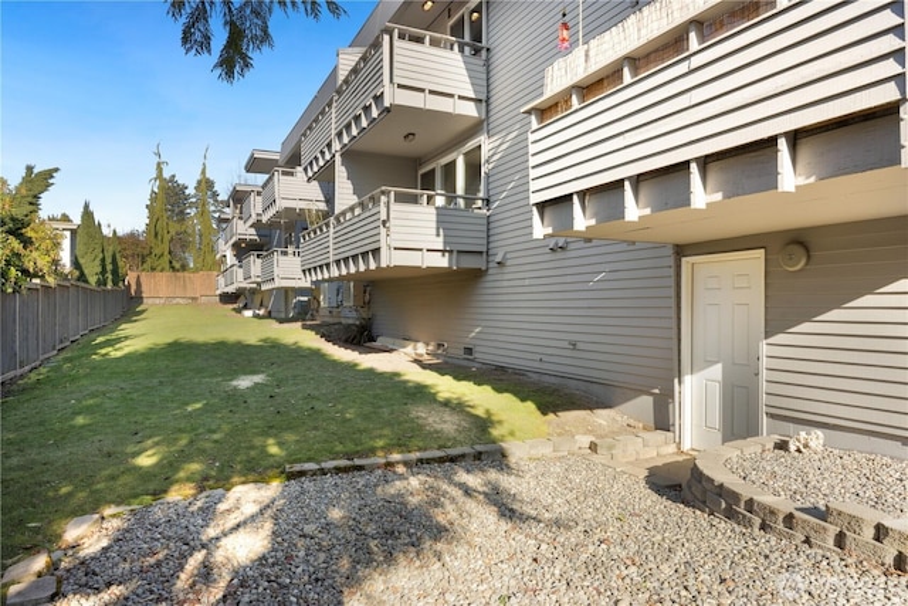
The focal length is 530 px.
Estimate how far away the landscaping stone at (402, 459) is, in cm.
587.9
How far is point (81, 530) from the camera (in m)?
4.023
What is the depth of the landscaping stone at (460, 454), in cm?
624.4
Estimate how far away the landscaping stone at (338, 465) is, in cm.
561.7
